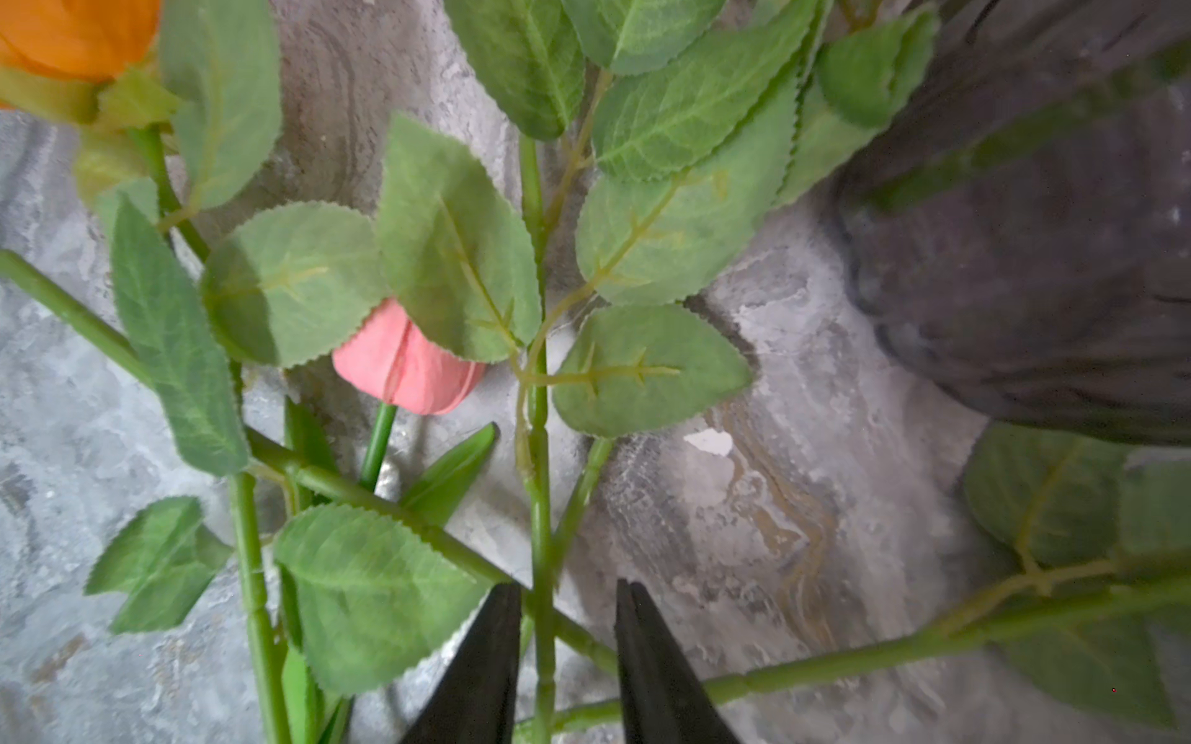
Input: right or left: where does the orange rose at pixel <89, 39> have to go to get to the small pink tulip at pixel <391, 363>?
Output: right
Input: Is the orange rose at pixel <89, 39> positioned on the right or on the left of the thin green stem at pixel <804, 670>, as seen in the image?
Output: left
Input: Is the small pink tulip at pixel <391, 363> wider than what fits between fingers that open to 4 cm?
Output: no
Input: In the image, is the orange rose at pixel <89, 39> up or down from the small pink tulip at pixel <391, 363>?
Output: up
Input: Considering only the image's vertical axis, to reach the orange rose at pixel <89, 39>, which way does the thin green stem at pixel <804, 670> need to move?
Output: up
